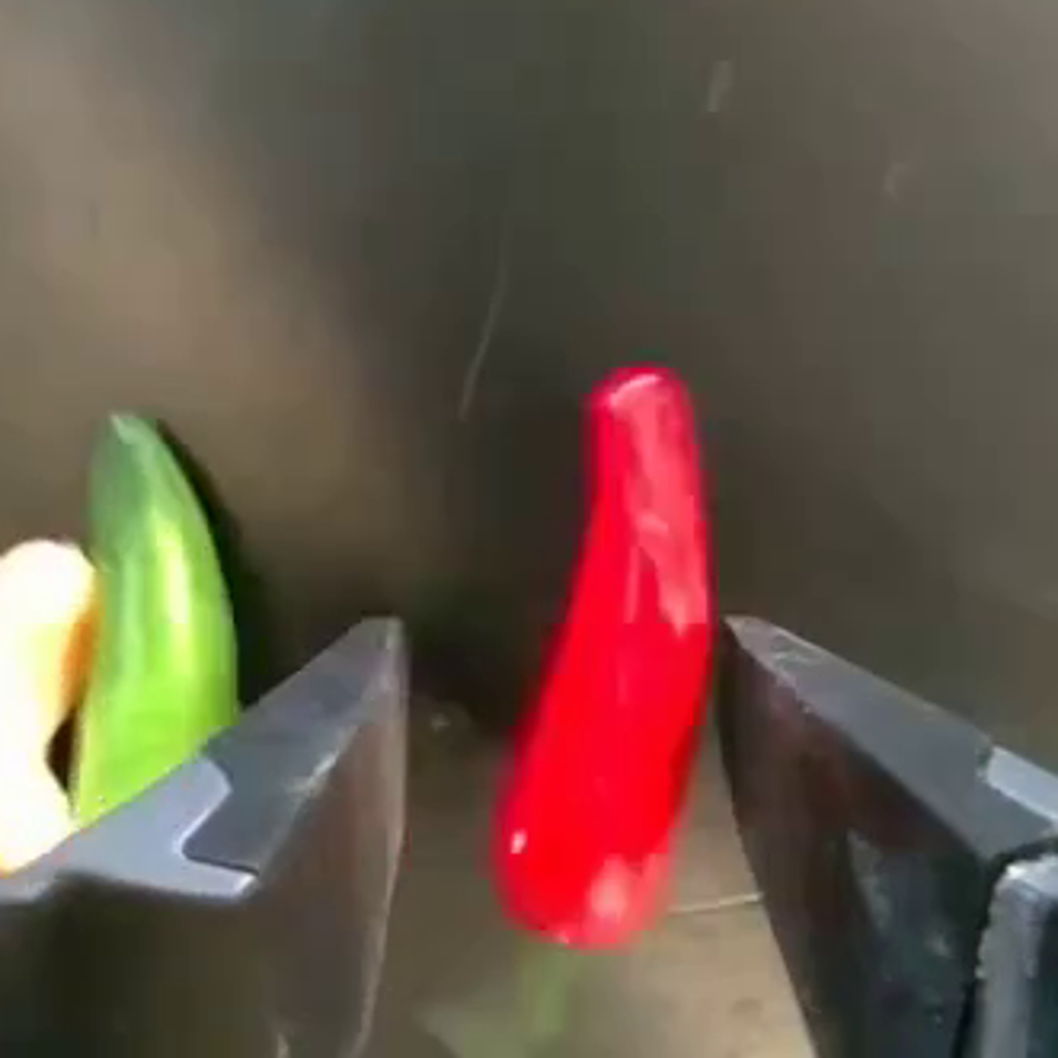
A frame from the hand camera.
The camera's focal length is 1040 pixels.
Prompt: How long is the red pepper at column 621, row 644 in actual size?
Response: 6.0 centimetres

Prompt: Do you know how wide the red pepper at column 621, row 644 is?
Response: 1.6 centimetres

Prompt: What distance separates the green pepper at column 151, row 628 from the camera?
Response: 10.5 centimetres

